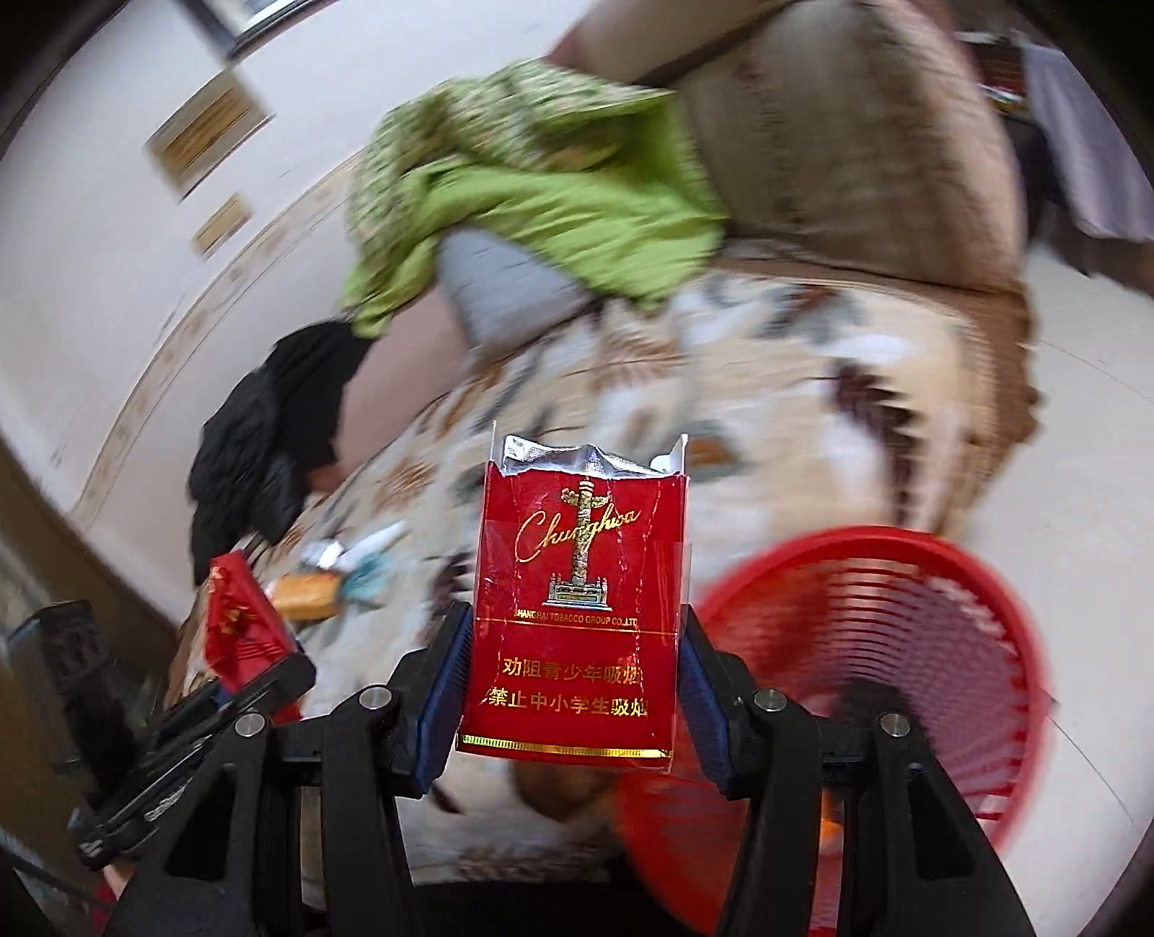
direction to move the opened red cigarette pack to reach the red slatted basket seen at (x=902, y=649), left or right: right
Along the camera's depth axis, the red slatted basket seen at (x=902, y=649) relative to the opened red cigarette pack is farther.
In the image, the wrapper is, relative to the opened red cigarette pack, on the left.
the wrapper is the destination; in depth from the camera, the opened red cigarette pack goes farther
